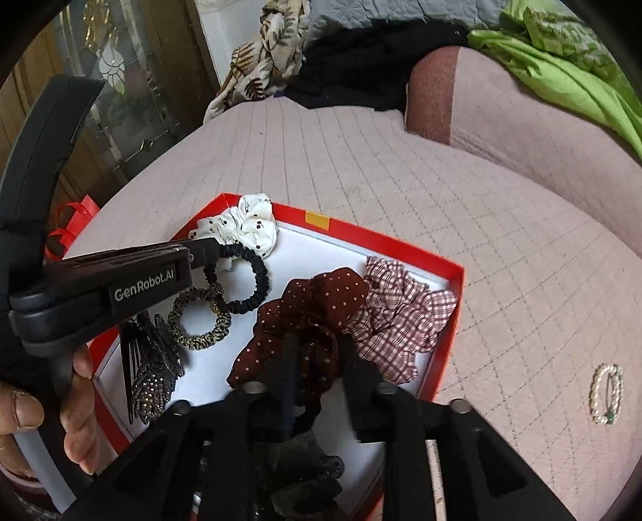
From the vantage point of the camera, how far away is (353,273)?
0.138m

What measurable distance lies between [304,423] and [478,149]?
49.3cm

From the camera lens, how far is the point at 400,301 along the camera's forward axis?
0.510 feet

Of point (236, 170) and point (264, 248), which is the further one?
point (236, 170)

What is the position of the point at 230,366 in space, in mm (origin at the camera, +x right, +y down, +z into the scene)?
(-64, 67, 166)

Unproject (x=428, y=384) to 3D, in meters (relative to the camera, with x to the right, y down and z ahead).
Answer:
(0.070, 0.068, 0.133)

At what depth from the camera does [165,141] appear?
751 millimetres

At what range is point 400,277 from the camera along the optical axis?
0.166 m

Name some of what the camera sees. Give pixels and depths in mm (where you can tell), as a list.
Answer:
- pearl-edged clip [606, 394]
- plaid scrunchie [401, 320]: 149 mm
- maroon dotted scrunchie [321, 296]: 124 mm

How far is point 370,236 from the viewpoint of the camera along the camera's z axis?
0.200 metres

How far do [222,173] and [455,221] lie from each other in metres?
0.340

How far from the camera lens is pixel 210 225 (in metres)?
0.213

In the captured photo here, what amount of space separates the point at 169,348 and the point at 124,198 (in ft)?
1.500

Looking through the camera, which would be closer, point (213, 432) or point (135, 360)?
point (213, 432)

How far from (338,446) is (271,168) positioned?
346 mm

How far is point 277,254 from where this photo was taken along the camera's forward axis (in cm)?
22.3

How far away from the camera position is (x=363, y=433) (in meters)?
0.064

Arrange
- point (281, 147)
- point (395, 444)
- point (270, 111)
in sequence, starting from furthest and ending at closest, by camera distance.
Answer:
point (270, 111) > point (281, 147) > point (395, 444)
